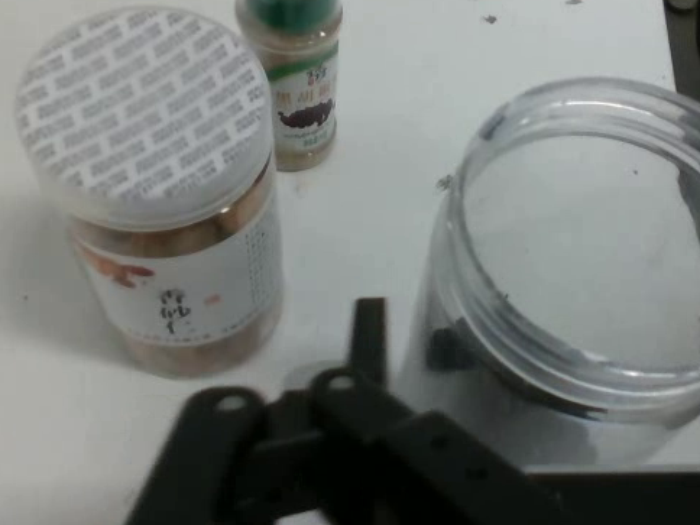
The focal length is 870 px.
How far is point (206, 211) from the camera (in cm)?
22.6
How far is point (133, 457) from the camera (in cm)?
29.6
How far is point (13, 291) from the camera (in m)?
0.32
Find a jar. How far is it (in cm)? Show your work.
Location: (141, 110)
Endpoints: (70, 230), (271, 146)
Size in the image = sqrt((271 - 70)**2 + (230 - 146)**2) = 218 px
Real size ~ 5.7 cm
Distance from the camera = focal length * real size / size in the image = 870 * 5.7 / 218 = 22.7 cm
